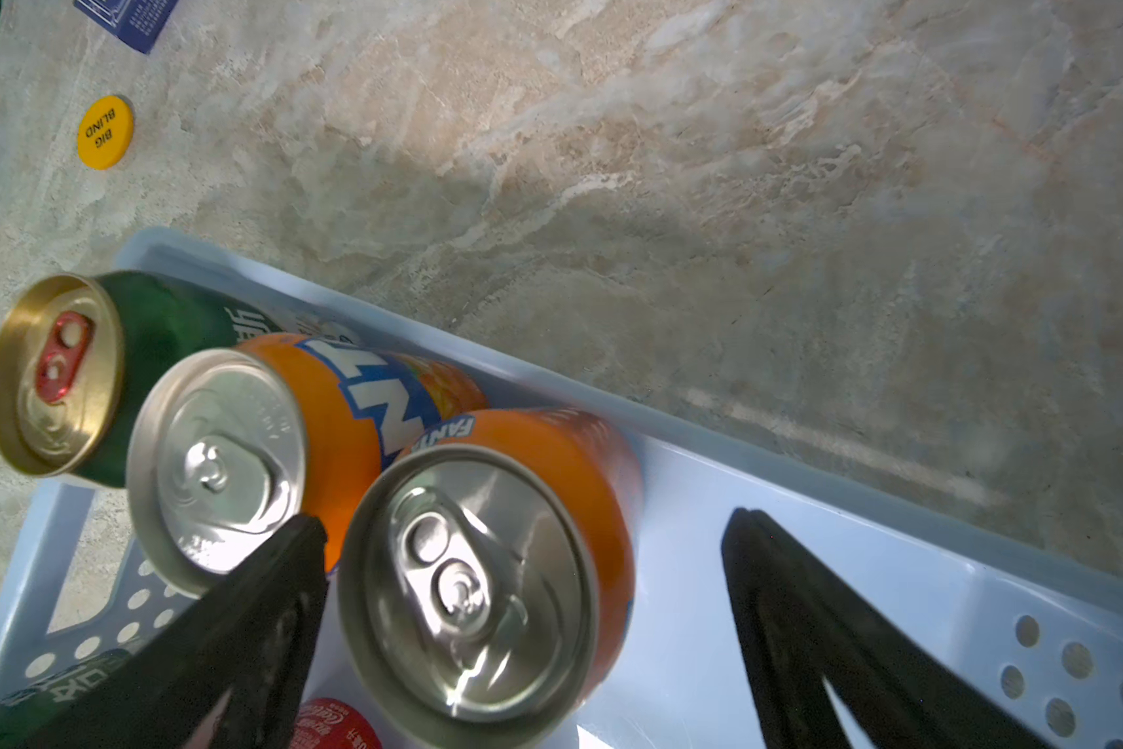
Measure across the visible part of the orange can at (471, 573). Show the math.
Physical size ≈ 6.0 cm
Edges: (343, 562), (634, 588)
Size in the image = √((634 − 343)² + (588 − 562)²) = 292 px
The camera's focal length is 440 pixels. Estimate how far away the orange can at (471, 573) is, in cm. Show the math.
Depth = focal length × physical size / size in the image = 440 × 6.0 / 292 = 9.0 cm
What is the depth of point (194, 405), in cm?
10.8
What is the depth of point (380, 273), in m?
0.236
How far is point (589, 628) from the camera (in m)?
0.082
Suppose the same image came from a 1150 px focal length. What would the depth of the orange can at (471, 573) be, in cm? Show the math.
Depth = focal length × physical size / size in the image = 1150 × 6.0 / 292 = 23.6 cm
